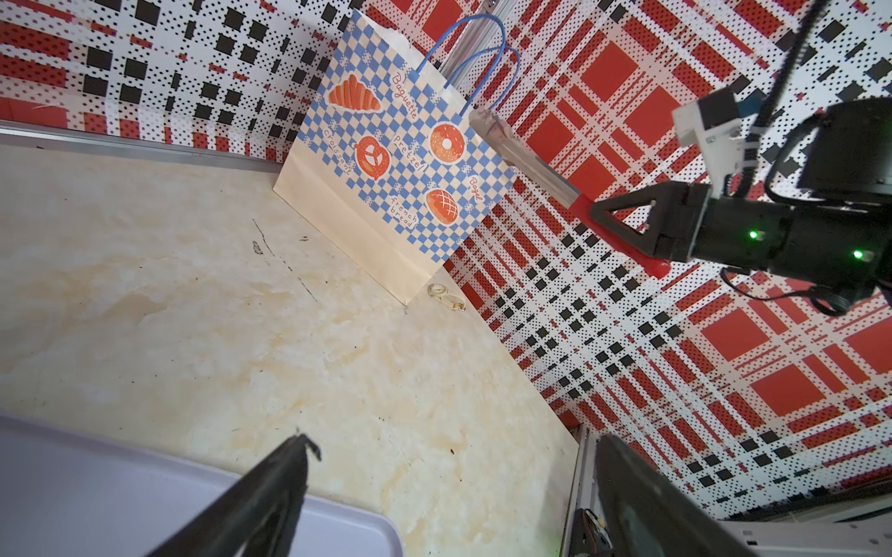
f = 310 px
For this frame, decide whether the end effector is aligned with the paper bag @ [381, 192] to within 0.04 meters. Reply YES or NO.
NO
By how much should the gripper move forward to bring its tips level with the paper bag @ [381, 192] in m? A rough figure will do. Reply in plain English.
I'd say 0.39 meters.
